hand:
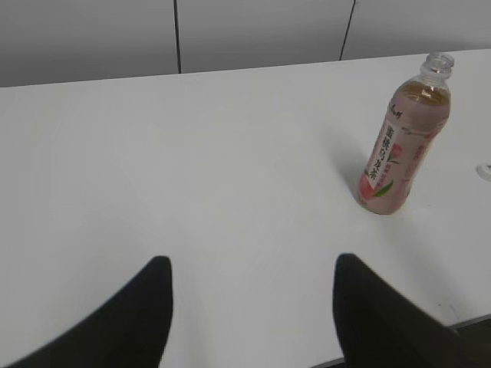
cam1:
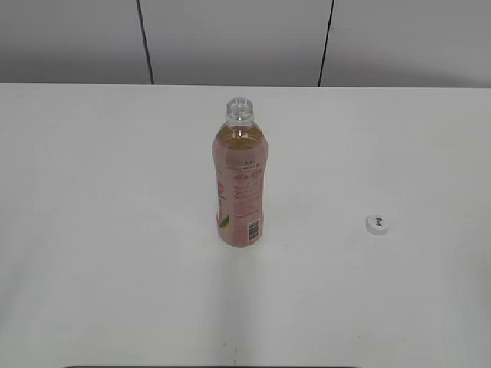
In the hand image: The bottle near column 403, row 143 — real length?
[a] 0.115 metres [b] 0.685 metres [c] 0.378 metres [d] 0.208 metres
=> [d]
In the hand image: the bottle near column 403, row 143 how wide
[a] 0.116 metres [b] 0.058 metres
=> [b]
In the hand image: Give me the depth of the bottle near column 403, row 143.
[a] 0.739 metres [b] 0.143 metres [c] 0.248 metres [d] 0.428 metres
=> [d]
